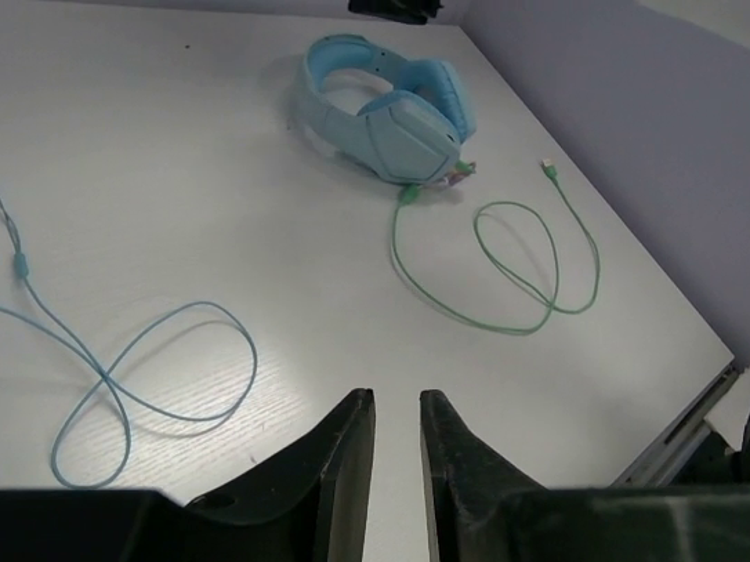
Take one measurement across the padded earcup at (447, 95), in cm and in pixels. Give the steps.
Actual size ≈ 10.7 cm
Opposite edges: (407, 63), (475, 118)
Size in the image = √((475 - 407)² + (118 - 63)²) = 87 px
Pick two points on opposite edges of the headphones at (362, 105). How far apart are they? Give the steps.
Actual size ≈ 19.7 cm
Opposite edges: (295, 85), (469, 137)
Size in the image = √((469 - 295)² + (137 - 85)²) = 182 px
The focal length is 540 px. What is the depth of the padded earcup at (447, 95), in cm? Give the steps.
Depth = focal length · actual size / size in the image = 540 · 10.7 / 87 = 66.4 cm
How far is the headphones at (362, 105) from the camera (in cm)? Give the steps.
Depth = focal length · actual size / size in the image = 540 · 19.7 / 182 = 58.5 cm
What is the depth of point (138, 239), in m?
0.437
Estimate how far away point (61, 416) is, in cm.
34.8
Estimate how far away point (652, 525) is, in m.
0.032
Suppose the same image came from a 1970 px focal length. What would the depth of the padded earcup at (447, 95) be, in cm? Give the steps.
Depth = focal length · actual size / size in the image = 1970 · 10.7 / 87 = 242.3 cm
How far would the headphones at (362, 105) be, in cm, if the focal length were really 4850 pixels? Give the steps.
Depth = focal length · actual size / size in the image = 4850 · 19.7 / 182 = 525.0 cm
